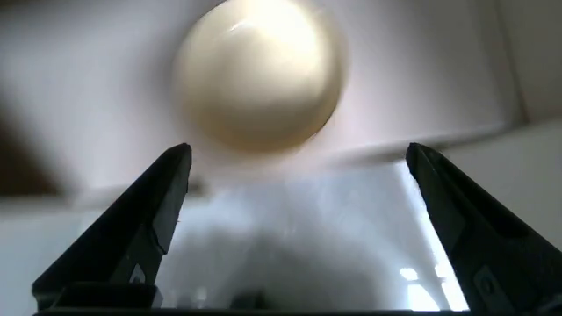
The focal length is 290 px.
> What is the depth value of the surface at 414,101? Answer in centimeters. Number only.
25.0
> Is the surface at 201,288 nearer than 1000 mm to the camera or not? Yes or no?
yes
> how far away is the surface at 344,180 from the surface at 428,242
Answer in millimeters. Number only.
224
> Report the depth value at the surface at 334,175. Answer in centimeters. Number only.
68.4
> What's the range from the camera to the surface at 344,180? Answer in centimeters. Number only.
67.7
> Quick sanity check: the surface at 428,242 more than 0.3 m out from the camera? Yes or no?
yes
